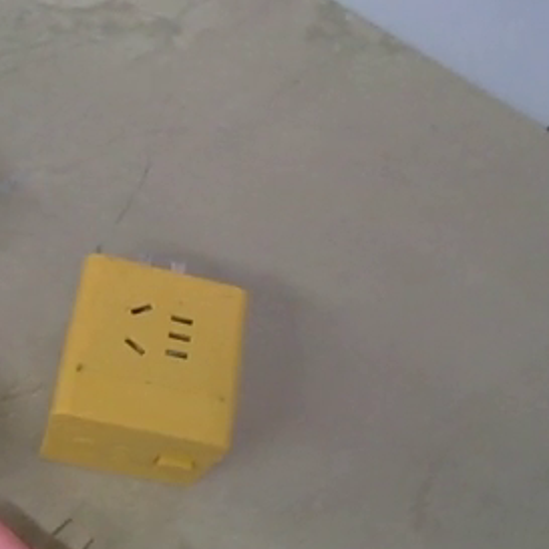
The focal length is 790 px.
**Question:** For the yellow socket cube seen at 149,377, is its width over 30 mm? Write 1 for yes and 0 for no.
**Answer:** 1

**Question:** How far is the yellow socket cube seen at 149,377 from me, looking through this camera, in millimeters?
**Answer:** 256 mm.

